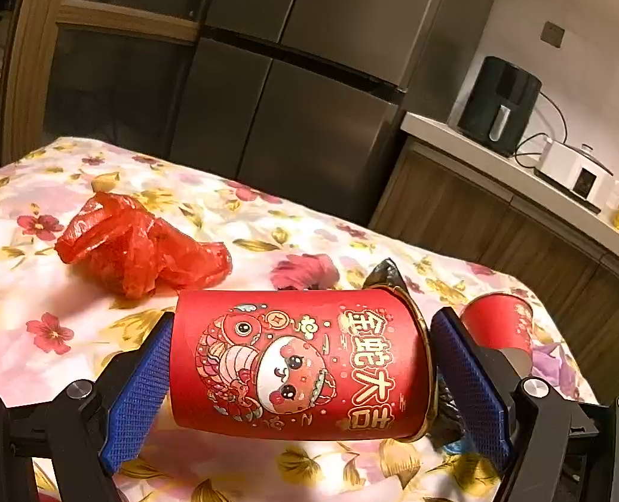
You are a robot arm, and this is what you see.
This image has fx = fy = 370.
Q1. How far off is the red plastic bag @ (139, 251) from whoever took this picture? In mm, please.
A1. 215

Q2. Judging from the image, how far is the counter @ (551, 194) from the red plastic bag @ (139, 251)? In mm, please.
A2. 885

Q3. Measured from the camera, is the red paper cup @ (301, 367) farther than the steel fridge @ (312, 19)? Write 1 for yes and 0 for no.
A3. 0

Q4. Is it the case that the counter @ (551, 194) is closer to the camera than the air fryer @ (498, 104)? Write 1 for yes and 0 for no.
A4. 1

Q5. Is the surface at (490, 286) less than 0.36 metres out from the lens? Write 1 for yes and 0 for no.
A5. 0

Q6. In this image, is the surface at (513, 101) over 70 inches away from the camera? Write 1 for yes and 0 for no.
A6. 0

